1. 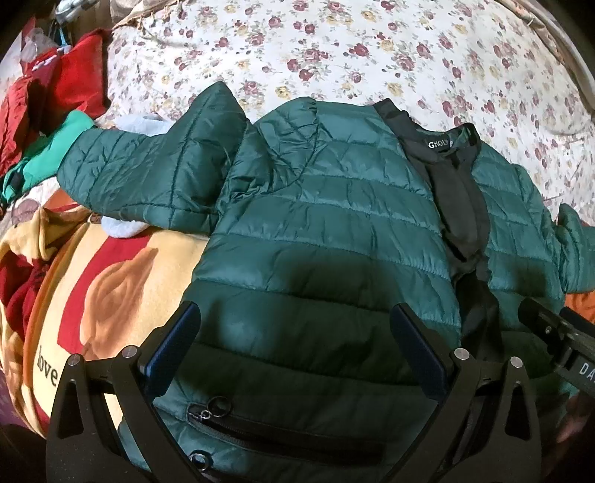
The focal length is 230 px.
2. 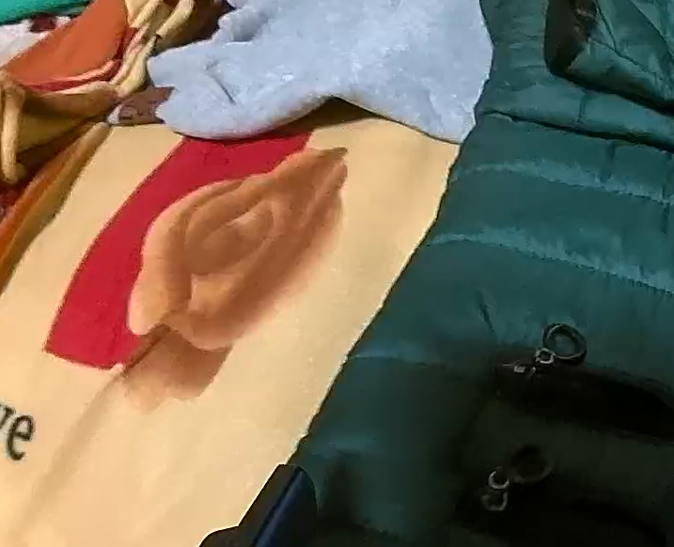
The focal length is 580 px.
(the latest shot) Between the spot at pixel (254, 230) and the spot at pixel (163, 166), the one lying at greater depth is the spot at pixel (163, 166).
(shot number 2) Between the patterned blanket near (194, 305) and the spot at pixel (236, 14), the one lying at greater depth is the spot at pixel (236, 14).
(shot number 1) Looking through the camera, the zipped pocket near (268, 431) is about 3.6 inches away.
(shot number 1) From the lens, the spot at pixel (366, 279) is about 6.2 inches away.
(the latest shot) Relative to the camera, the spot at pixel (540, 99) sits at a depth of 9.6 inches.
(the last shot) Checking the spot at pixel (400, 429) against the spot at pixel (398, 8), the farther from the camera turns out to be the spot at pixel (398, 8).
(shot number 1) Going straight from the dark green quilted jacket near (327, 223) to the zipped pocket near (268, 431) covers 6.2 inches.
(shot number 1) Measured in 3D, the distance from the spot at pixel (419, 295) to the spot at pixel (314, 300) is 3.2 inches.
